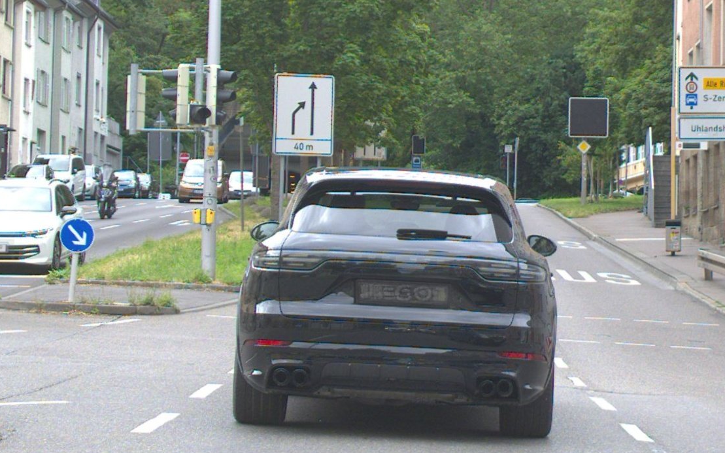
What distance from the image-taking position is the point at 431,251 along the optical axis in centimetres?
1268

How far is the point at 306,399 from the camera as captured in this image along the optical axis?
12.9 m

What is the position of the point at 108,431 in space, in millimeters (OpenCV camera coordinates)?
(-1493, 1196, 13270)

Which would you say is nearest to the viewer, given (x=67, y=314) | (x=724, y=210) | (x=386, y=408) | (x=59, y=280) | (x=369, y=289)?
(x=369, y=289)

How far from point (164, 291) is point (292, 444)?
48.4ft

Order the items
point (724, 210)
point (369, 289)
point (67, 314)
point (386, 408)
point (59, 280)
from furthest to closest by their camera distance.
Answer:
point (724, 210)
point (59, 280)
point (67, 314)
point (386, 408)
point (369, 289)

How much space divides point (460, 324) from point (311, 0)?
128 feet

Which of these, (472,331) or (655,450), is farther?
(655,450)

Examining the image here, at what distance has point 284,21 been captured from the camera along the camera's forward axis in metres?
47.9

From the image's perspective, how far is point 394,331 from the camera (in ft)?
41.0

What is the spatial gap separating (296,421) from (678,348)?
14.4 meters

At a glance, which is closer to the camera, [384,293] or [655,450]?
[384,293]

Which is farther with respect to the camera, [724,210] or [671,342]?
[724,210]

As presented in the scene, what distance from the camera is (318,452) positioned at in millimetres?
12582

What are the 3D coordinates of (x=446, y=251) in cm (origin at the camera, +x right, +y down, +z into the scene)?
(48, 14, 1271)

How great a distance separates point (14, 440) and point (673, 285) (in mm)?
29521

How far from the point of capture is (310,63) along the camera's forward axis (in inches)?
1916

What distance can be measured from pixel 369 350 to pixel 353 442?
0.71m

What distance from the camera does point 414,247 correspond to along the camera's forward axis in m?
12.9

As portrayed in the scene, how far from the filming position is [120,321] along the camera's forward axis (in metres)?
25.7

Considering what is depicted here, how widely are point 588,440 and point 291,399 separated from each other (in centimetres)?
213

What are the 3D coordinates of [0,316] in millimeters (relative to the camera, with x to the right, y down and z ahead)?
(-4121, 1010, 25713)

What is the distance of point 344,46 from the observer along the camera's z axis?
1972 inches
